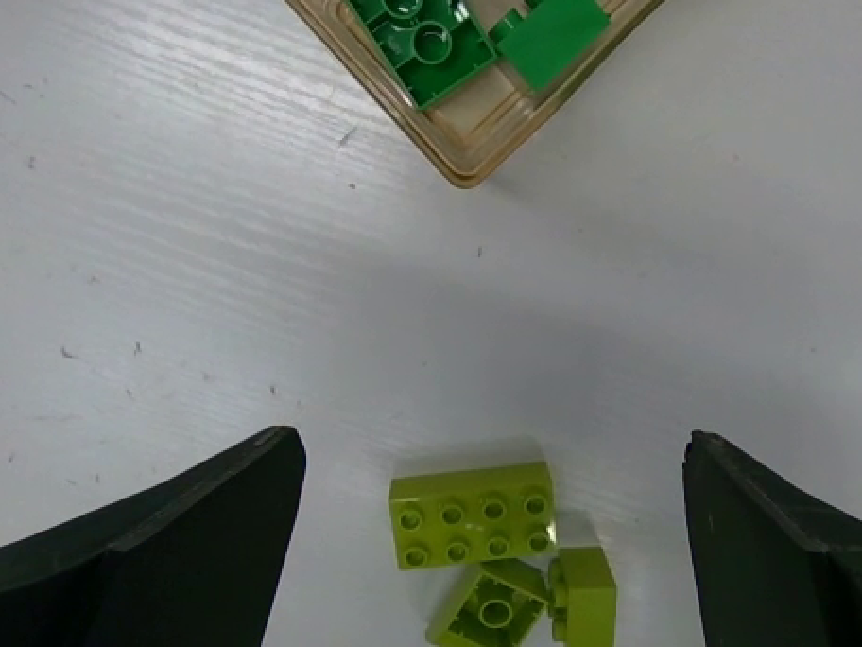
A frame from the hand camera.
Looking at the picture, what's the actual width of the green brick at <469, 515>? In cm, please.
3.4 centimeters
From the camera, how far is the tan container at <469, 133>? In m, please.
0.264 meters
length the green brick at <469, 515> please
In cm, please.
6.1 centimeters
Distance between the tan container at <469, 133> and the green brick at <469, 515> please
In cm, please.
14.1 centimeters
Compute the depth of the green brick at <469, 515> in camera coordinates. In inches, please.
11.2 inches
